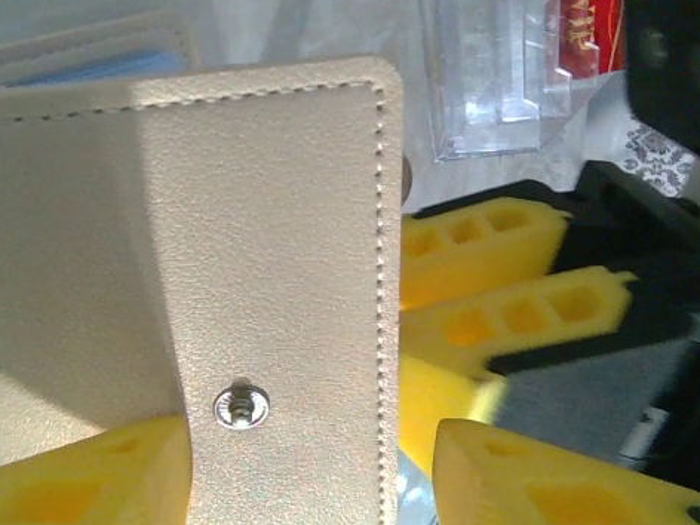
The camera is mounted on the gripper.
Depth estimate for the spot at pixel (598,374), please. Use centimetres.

Somewhere near 11.4cm.

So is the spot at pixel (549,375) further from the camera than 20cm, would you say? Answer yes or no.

no

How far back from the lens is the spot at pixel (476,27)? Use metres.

It's about 0.285m away.

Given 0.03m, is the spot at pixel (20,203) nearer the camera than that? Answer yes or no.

no

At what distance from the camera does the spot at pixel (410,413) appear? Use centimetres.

About 12.7cm from the camera.

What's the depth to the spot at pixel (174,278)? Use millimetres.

Estimated at 82mm.

